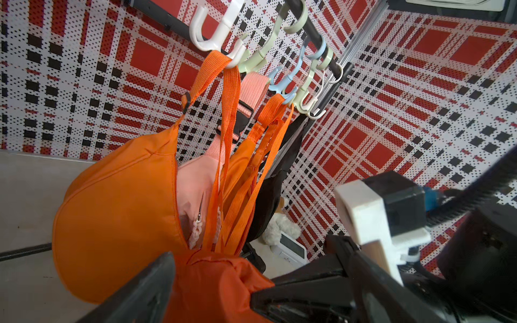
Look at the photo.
(1) To get the white hook at (212, 44) straight ahead of the gripper, up or down in its camera view?
(A) up
(B) down
Solution: (A) up
(2) Left or right: which way must the jaws travel to line up with the waist bag at (117, 227)?
(A) left
(B) right
Solution: (A) left
(3) Figure out whether the white hook at (212, 44) lies left or right of the hand.
(A) left
(B) right
Solution: (A) left
(4) 10 cm forward along the gripper axis — would that still leave it short of the white hook at (212, 44)?
(A) Yes
(B) No
Solution: (A) Yes
(5) Tell me the along-axis distance from the gripper's tips to the waist bag at (117, 227).
(A) 13 cm
(B) 20 cm
Solution: (A) 13 cm
